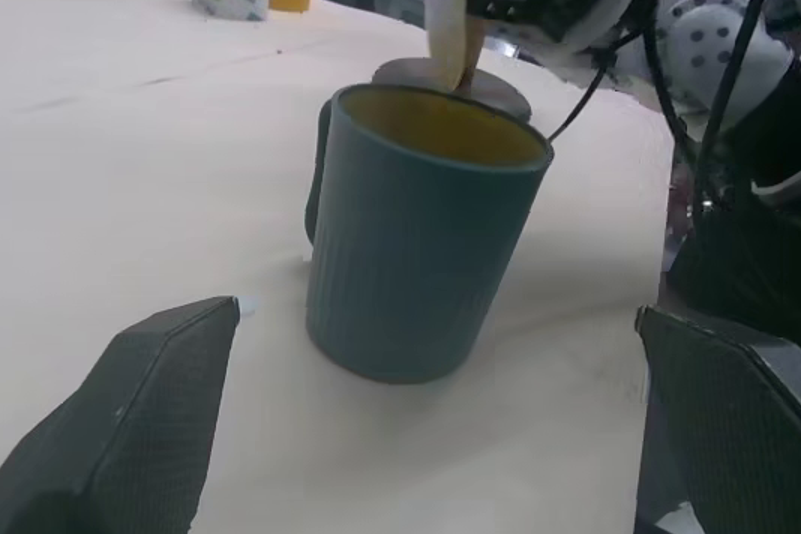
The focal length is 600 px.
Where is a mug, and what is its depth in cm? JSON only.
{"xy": [426, 179], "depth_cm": 18.2}
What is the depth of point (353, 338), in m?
0.217
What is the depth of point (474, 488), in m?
0.189
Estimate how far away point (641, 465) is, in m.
0.216
